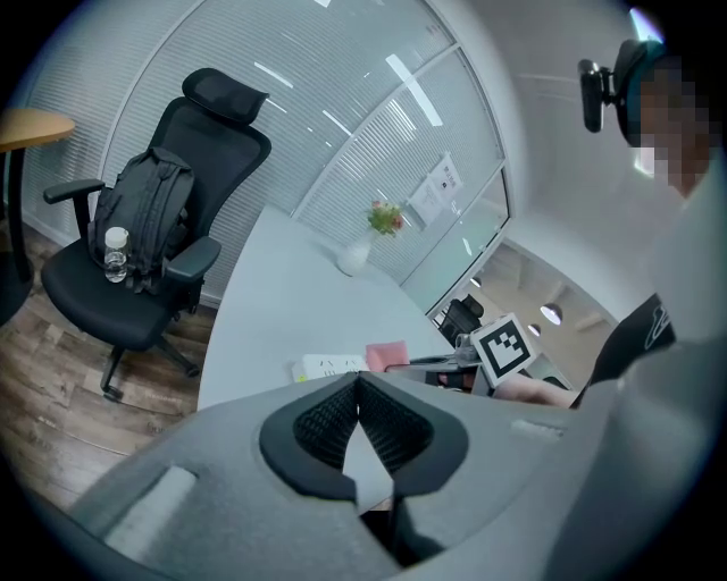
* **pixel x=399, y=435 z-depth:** 6.3 centimeters
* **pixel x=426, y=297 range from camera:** 192.7 centimeters
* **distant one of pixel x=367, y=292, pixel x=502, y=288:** pixel x=502, y=288
